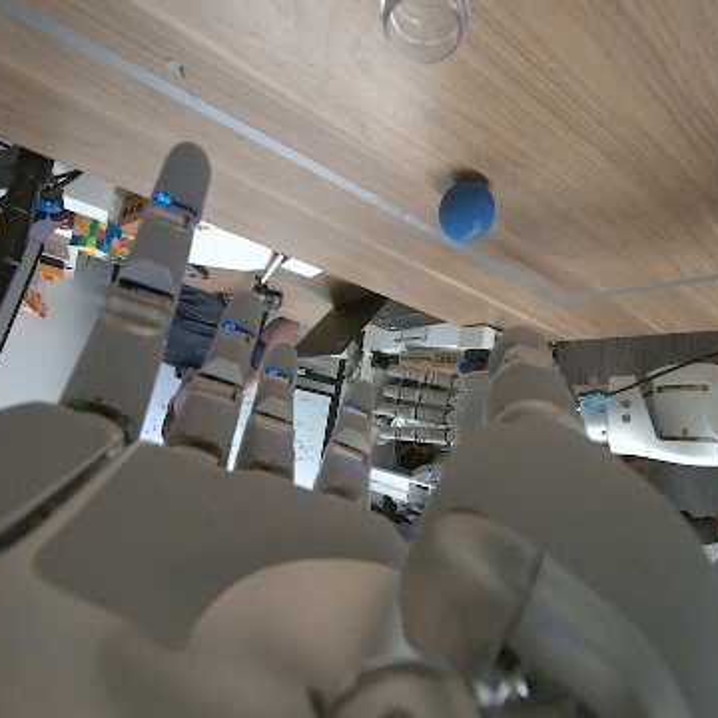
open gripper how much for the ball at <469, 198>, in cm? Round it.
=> 5 centimetres
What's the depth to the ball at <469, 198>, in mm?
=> 431 millimetres
